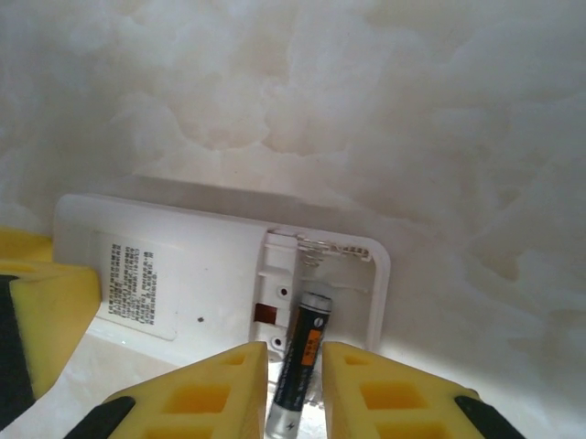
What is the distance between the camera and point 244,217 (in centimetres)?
12.7

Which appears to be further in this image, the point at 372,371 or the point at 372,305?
the point at 372,305

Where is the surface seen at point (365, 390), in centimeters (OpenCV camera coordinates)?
(1.4, 3.2, 7.0)

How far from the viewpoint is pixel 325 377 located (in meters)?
0.086

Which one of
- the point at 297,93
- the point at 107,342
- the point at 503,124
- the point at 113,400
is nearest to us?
the point at 113,400

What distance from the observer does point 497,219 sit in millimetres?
100

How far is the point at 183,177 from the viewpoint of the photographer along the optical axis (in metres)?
0.135

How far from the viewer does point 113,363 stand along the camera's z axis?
5.95 inches

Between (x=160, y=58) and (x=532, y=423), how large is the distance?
17.1cm

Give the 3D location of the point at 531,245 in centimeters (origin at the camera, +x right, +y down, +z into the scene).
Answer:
(6.5, 0.6, 9.7)

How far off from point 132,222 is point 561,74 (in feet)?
0.442

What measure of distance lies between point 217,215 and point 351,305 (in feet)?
0.179

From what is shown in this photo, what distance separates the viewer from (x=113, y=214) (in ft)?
0.414

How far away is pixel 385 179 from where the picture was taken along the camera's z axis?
110 mm

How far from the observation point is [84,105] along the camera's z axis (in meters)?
0.151

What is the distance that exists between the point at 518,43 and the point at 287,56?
67 mm

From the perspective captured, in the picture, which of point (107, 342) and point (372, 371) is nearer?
point (372, 371)
